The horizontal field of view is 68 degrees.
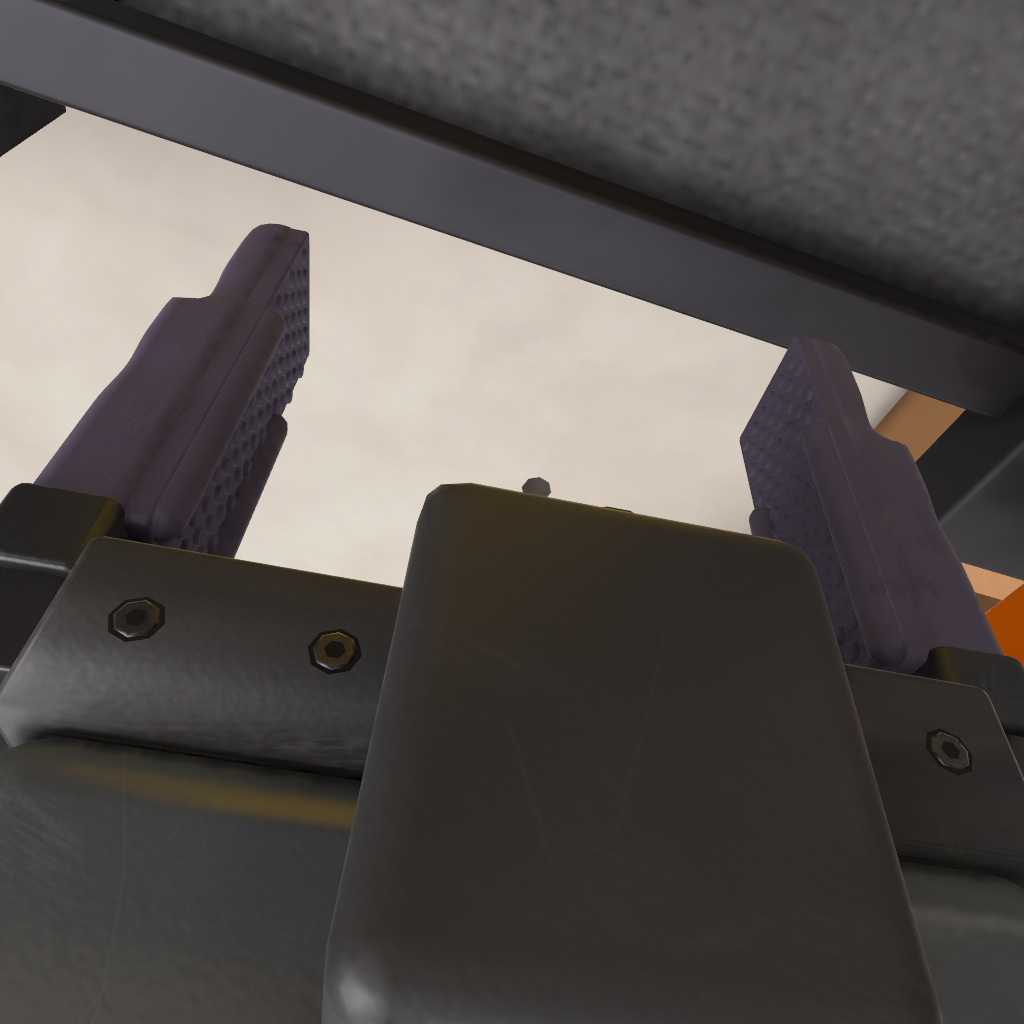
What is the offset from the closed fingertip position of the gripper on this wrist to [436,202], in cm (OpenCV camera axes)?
(-2.7, -4.8, 4.6)

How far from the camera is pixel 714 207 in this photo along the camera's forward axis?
211 millimetres

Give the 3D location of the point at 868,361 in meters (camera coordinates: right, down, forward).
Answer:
(0.107, -0.045, 0.226)

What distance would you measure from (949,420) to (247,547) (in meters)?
1.350

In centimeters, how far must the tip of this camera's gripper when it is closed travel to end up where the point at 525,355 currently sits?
111.5

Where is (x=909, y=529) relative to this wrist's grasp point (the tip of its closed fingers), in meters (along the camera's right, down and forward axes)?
(0.053, 0.037, -0.042)

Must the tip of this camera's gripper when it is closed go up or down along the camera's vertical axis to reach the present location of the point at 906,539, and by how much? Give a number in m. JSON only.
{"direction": "down", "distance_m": 0.038}

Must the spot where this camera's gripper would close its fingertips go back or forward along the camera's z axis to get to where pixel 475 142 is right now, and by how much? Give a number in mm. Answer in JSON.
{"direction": "forward", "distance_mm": 41}

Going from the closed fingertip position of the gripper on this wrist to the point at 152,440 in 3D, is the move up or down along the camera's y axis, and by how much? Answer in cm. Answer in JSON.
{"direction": "down", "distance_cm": 2.5}

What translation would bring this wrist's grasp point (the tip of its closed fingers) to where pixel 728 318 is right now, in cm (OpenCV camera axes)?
(5.6, -2.2, 6.4)

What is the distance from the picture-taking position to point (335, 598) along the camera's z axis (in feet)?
0.240

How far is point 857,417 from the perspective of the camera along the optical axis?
0.432 feet

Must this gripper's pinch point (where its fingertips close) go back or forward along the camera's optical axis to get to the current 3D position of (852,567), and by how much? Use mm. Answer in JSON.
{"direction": "back", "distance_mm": 46}

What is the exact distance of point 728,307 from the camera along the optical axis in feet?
0.709

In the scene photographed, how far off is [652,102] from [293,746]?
0.189 m

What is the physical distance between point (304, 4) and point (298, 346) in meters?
0.098

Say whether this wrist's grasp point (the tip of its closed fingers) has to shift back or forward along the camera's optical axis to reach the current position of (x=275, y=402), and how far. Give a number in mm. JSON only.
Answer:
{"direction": "back", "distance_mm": 18}

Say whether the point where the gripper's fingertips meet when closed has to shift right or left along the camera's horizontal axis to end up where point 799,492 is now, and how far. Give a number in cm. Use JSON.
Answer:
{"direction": "right", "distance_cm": 4.4}

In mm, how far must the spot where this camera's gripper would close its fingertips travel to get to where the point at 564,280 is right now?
1045

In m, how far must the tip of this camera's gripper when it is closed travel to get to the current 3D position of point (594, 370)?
1.130
